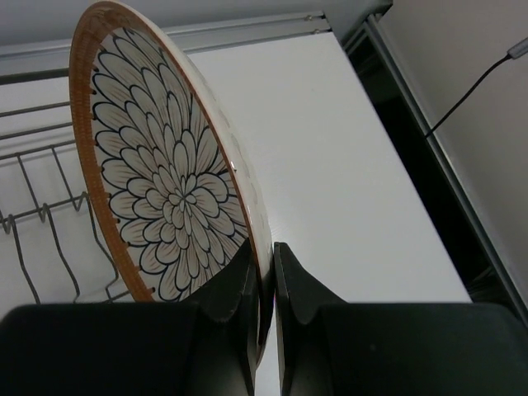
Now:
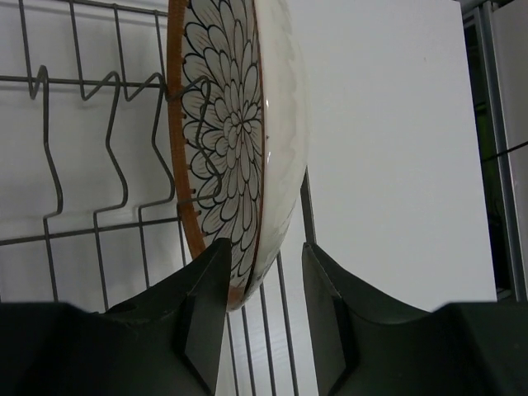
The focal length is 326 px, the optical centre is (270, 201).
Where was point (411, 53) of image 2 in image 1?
[297, 89]
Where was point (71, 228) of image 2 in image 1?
hidden
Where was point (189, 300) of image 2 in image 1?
on the gripper
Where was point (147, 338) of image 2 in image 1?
on the gripper
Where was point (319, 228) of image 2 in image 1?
hidden
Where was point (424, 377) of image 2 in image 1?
on the gripper
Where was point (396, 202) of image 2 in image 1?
[320, 219]
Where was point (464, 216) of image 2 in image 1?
[395, 209]
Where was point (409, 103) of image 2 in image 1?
[308, 131]
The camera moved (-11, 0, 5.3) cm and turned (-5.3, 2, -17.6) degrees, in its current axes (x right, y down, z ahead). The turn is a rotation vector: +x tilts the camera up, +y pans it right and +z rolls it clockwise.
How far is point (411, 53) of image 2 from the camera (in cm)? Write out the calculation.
In image 1: (297, 89)
Lens distortion: small
Corrected for the turn = (297, 89) rotated by (5.3, -2, 17.6) degrees = (325, 67)
Disparity in x = 325 − 411 = -86 px
Pixels from centre = 325 − 270 = 55 px
Depth = (focal length × move right − pixels from centre × move ahead) ÷ disparity = (326 × (-11) − 55 × 5.3) ÷ (-86) = (-3586 − 291.5) ÷ (-86) = -3877.5 ÷ (-86) = 45.1 cm
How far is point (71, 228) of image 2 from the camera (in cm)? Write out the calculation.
In image 1: hidden, so can't triangulate
Depth ≈ 24.8 cm
